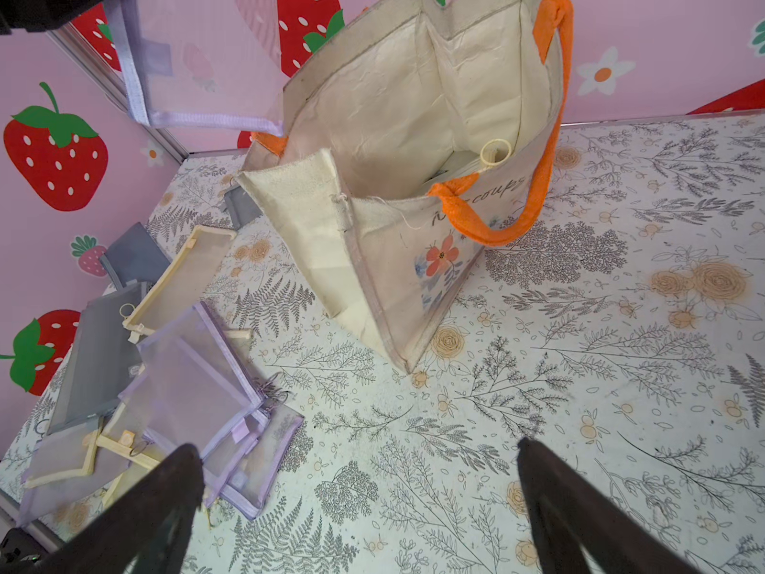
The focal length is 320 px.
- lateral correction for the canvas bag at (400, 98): Right
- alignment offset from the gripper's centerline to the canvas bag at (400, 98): 0.051 meters right, then 0.099 meters up
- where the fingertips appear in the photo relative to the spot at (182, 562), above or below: Above
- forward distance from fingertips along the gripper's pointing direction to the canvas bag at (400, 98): 0.408 meters
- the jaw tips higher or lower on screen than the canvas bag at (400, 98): Lower
